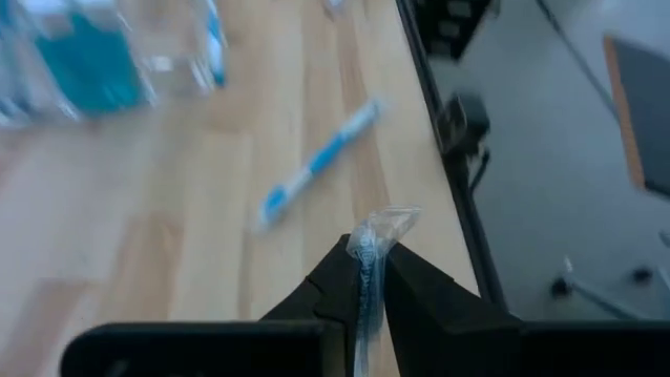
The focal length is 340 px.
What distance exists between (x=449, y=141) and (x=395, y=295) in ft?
0.893

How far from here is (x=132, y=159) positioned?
285 millimetres

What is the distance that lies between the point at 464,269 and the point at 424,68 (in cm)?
26.1

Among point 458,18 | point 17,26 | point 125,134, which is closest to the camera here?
point 17,26

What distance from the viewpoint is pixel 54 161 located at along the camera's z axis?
0.272 metres

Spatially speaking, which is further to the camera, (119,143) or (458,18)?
(458,18)

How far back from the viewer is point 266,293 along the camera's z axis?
0.242m

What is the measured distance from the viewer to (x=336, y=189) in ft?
0.990

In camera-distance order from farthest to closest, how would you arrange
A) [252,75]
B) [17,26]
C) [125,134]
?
[252,75], [125,134], [17,26]

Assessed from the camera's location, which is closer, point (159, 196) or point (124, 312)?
point (124, 312)

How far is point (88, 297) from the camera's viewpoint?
222 millimetres

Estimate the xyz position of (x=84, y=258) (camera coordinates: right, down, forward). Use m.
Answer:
(-0.174, 0.049, 0.235)

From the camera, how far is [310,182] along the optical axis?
30.2cm

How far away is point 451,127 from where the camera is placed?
1.070ft

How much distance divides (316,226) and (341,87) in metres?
0.176

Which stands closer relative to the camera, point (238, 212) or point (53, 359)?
point (53, 359)

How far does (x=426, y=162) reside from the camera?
0.338 m

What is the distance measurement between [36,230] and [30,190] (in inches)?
1.44

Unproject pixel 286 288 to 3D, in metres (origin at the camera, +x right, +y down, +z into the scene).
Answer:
(-0.035, 0.072, 0.247)

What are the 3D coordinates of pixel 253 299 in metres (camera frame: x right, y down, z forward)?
(-0.057, 0.078, 0.238)

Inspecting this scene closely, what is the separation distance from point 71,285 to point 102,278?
1.8 cm

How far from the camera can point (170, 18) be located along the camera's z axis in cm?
39.7

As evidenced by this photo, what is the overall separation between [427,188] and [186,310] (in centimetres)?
22.4
